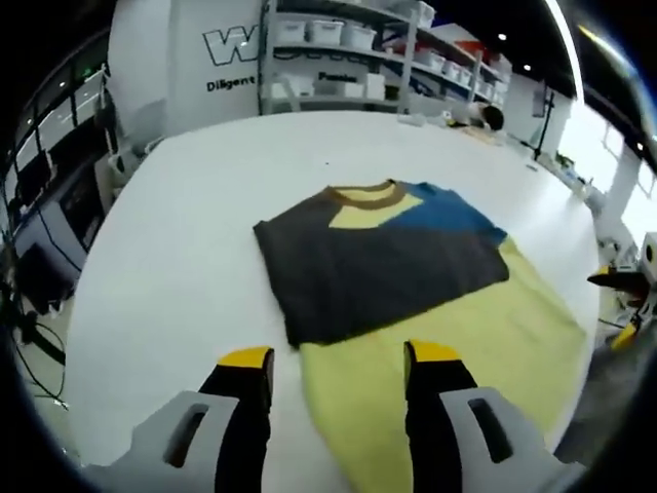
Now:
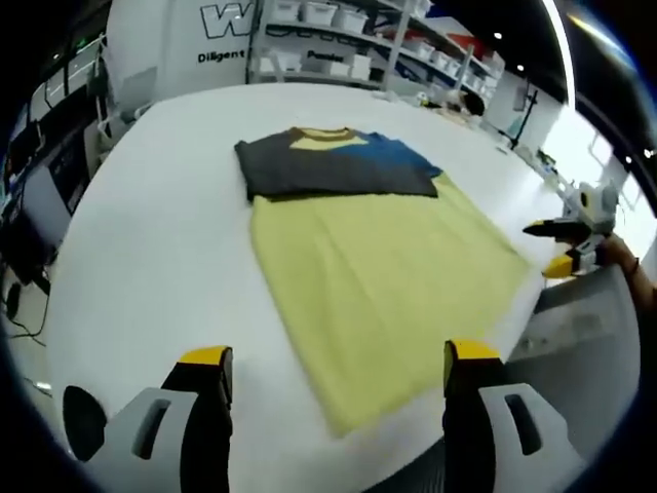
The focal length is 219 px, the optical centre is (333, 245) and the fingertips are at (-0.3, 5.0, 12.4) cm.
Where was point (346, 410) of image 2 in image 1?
out of view
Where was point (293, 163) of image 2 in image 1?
[341, 260]
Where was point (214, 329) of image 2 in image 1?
out of view
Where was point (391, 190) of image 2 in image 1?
[466, 288]
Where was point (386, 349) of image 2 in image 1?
out of view
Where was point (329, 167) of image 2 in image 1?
[388, 263]
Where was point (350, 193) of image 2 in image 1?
[422, 309]
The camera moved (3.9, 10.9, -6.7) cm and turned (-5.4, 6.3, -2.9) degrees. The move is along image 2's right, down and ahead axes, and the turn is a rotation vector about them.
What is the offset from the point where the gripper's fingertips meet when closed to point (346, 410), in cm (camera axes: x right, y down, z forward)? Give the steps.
Same point in image 1: out of view, so can't triangulate
Depth by eye ≈ 11.7 cm
Right of the camera ≈ 0.9 cm
Down from the camera ≈ 11.1 cm
From the fingertips = (right, down, depth) - fingertips = (0.9, 11.1, 11.7) - (-0.3, 5.0, 12.4) = (1.2, 6.1, -0.7) cm
Between the fingers? no
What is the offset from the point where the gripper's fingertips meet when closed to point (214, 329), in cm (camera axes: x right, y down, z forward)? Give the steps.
Same point in image 1: out of view, so can't triangulate
Depth by eye ≈ 13.6 cm
Right of the camera ≈ -8.8 cm
Down from the camera ≈ 6.2 cm
From the fingertips = (right, down, depth) - fingertips = (-8.8, 6.2, 13.6) - (-0.3, 5.0, 12.4) = (-8.5, 1.2, 1.2) cm
Between the fingers? no
